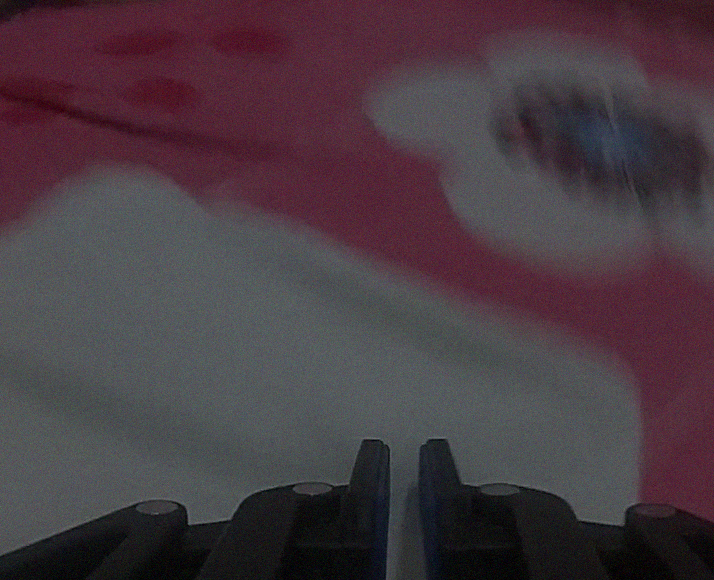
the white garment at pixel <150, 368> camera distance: 16.5 centimeters
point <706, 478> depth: 21.0 centimeters
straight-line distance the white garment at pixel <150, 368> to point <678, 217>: 26.1 centimeters
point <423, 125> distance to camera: 36.2 centimeters
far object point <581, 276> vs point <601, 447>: Point <581, 276>
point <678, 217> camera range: 31.7 centimeters
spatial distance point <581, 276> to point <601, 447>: 13.6 centimeters
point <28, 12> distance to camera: 46.5 centimeters
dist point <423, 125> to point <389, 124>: 1.8 centimeters
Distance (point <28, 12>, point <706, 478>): 52.2 centimeters
